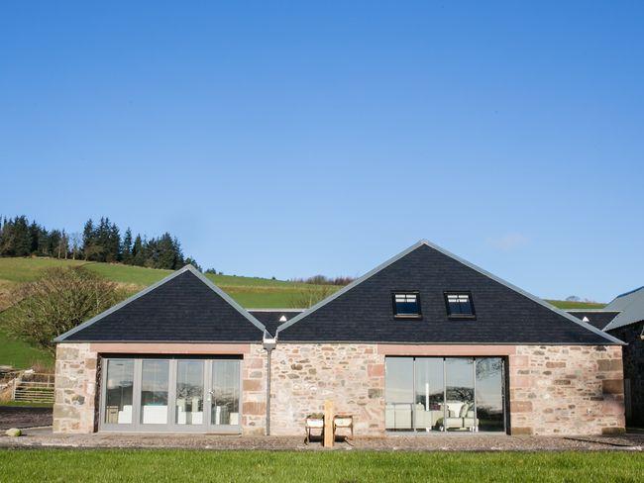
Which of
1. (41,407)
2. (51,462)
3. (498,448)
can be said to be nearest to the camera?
(51,462)

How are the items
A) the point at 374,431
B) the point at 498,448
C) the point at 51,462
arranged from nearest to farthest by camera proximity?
the point at 51,462
the point at 498,448
the point at 374,431

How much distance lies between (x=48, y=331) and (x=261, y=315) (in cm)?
2311

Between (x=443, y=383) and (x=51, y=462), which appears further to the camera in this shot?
(x=443, y=383)

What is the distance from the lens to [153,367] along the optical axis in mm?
21453

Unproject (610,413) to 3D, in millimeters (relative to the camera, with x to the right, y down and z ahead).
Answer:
(8216, 4890, 20875)

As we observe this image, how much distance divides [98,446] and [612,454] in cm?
1090

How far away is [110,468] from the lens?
1277 centimetres

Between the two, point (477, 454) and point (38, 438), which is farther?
point (38, 438)

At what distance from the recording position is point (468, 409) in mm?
21156

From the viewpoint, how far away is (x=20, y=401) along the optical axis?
38781 mm

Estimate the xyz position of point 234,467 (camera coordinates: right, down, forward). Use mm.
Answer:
(-1545, 3989, 12930)

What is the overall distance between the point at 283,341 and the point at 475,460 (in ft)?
27.1

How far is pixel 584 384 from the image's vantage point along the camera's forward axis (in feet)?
68.8

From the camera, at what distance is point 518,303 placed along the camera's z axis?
2225 cm

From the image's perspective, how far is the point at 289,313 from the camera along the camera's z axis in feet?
85.1

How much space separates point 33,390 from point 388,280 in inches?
1017

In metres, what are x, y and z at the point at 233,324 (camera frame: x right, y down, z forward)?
(-2.60, 2.42, 21.50)

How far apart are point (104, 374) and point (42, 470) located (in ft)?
30.2

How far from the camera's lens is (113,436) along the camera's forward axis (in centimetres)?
1961

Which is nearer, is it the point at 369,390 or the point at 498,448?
the point at 498,448

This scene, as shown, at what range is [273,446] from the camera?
55.3 ft

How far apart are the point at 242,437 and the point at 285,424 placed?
4.69 ft
